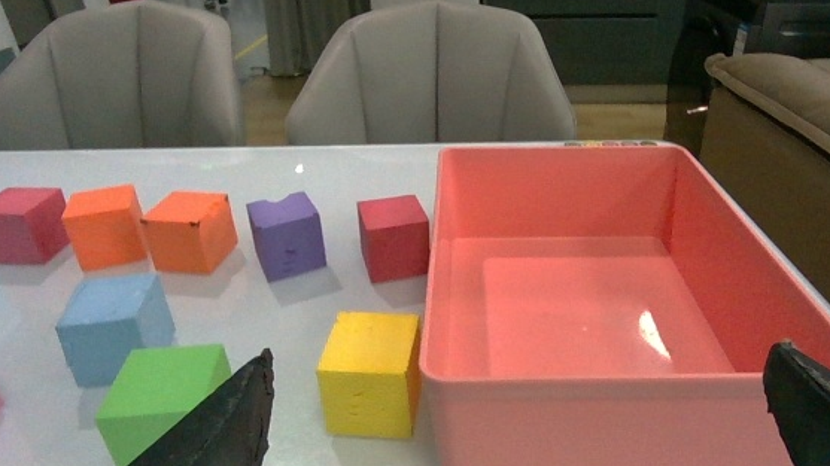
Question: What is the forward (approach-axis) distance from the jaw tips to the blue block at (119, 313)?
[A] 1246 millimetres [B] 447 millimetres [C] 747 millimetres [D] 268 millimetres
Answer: [D]

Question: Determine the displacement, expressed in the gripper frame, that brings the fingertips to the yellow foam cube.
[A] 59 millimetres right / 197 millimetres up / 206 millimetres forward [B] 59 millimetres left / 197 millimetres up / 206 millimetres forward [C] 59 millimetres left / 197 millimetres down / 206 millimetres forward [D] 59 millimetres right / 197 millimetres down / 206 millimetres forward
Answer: [C]

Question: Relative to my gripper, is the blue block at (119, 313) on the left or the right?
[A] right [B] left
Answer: [B]

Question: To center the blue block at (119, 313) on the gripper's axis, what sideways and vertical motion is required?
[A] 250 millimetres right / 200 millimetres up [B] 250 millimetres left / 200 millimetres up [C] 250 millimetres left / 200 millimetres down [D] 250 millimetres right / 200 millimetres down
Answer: [C]

